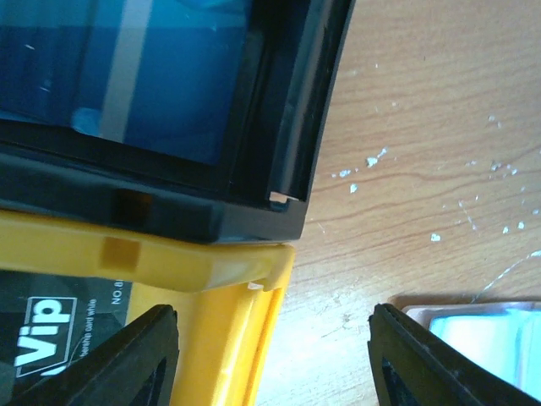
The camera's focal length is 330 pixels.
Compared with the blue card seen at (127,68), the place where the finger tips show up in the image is lower.
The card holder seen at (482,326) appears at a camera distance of 182 mm.
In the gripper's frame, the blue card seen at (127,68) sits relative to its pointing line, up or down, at 66 mm up.
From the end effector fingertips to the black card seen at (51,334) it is 87 mm.
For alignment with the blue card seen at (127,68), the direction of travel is left.
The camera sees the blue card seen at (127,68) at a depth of 126 mm.
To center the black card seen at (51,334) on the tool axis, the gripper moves 82 mm left and 23 mm down.
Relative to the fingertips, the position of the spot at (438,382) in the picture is lower.
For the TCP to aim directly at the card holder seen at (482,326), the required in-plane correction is 117 mm right and 66 mm down.
